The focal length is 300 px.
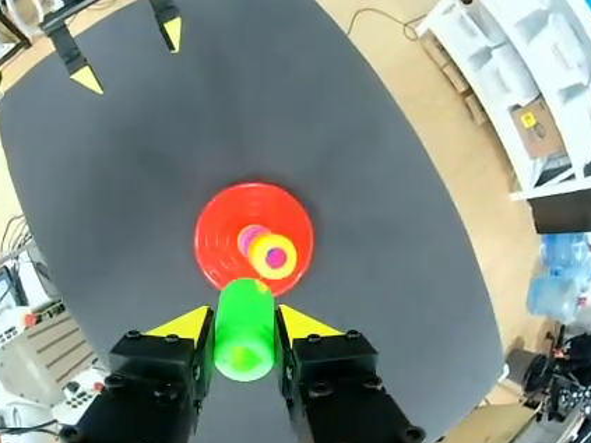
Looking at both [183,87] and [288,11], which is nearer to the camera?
[183,87]

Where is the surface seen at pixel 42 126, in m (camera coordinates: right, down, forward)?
(-0.448, -0.168, 0.365)

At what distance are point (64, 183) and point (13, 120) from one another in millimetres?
212

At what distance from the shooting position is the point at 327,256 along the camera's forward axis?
1.478 ft

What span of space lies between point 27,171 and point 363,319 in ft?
2.109

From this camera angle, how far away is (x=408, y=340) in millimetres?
473

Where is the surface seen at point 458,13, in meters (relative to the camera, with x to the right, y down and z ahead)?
(0.820, -0.944, 0.976)

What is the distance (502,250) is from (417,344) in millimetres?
1226

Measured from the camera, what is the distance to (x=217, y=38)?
0.429m

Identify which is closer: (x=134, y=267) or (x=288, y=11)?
(x=134, y=267)

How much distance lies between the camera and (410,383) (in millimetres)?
473

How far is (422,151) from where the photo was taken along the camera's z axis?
0.488 meters

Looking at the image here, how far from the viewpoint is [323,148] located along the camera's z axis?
0.455m

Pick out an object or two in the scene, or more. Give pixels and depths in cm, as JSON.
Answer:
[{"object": "green cylinder", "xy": [242, 351], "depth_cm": 9.9}]

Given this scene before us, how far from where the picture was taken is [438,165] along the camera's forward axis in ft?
4.123

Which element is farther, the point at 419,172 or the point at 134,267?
the point at 419,172

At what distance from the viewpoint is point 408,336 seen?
0.473 meters

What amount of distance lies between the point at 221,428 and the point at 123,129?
534 millimetres
